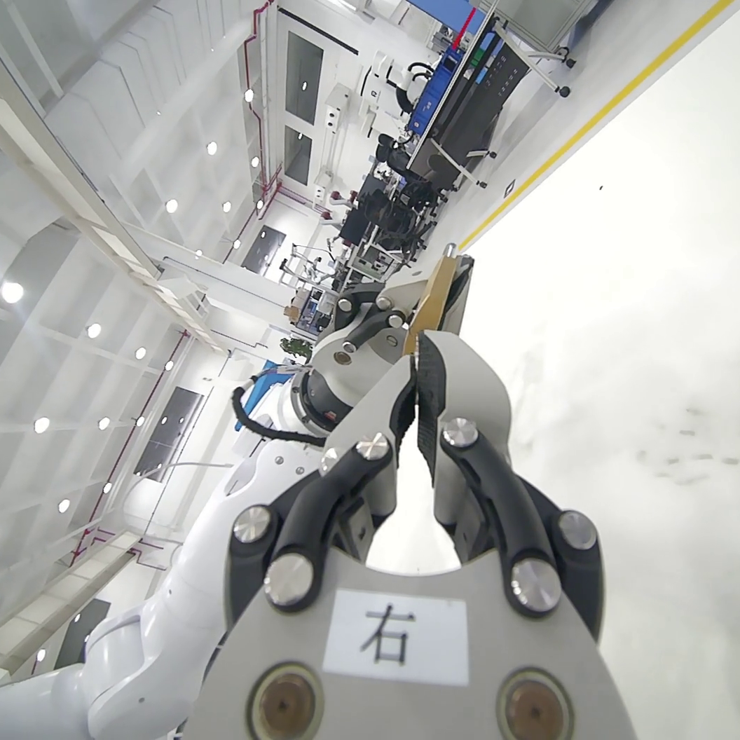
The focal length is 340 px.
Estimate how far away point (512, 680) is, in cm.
4.6
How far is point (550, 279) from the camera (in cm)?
36.2
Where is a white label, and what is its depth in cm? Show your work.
Pixel: (382, 635)
Endpoints: (329, 631), (468, 644)
Apparent size = sqrt((468 - 329)^2 + (644 - 631)^2) = 140 px
Real size ≈ 2.2 cm
Depth = focal length * real size / apparent size = 340 * 2.2 / 140 = 5.3 cm
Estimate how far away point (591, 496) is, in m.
0.226
